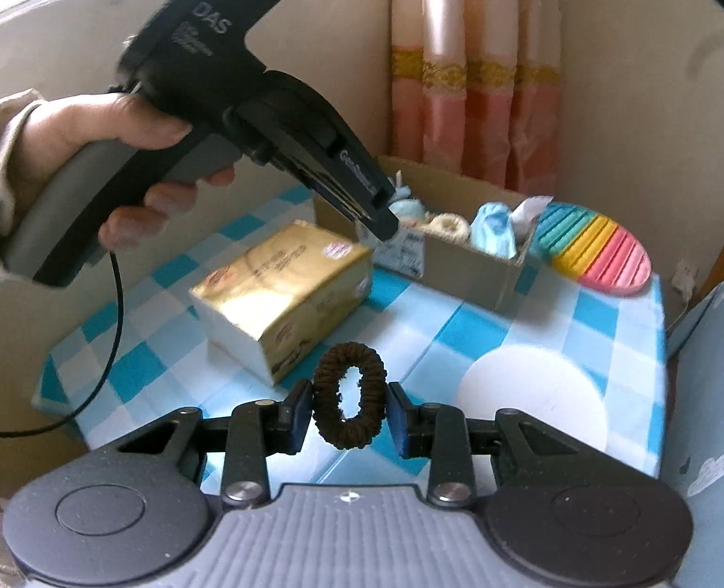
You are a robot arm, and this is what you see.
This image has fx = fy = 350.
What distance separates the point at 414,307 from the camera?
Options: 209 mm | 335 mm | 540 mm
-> 335 mm
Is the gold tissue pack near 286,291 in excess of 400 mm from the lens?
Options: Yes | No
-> No
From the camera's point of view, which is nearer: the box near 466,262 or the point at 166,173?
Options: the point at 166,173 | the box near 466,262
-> the point at 166,173
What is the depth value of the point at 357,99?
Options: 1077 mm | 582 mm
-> 582 mm
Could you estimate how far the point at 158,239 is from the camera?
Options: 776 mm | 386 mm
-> 386 mm
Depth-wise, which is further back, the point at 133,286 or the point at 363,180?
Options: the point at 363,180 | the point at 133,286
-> the point at 133,286
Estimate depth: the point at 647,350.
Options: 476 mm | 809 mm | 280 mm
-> 280 mm
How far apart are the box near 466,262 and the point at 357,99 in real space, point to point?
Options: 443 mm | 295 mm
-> 443 mm
